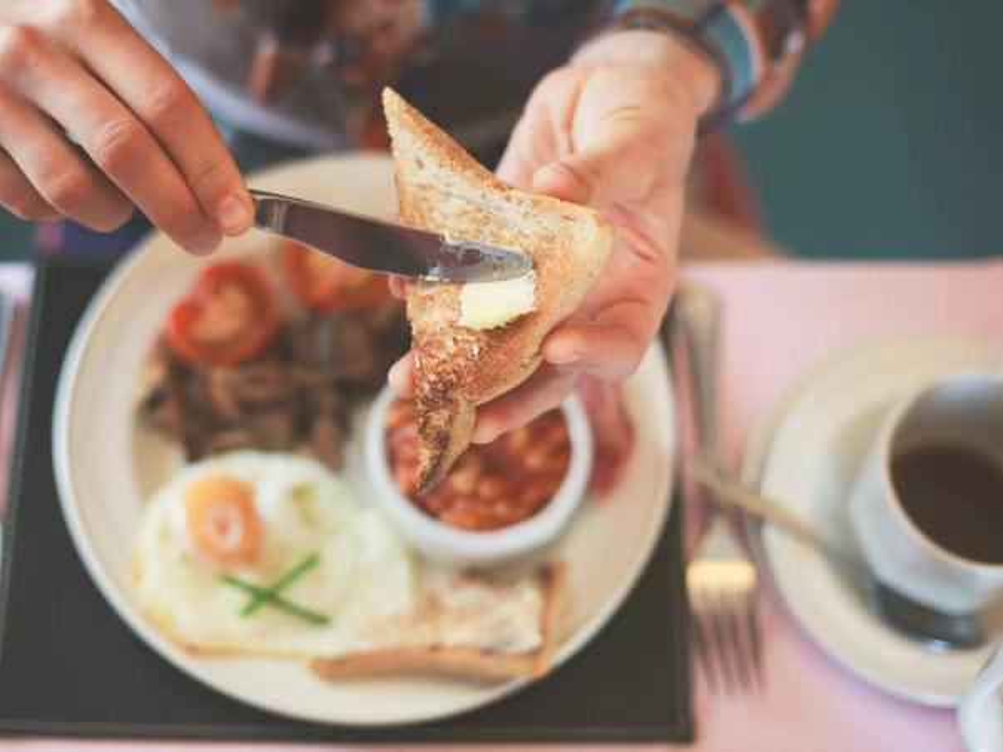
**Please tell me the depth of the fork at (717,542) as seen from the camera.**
About 65 cm

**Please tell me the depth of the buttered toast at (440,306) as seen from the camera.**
About 48 cm

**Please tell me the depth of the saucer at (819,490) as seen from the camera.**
About 65 cm

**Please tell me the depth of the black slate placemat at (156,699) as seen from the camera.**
About 63 cm

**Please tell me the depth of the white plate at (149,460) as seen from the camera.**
About 69 cm

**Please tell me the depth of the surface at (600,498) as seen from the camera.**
About 66 cm

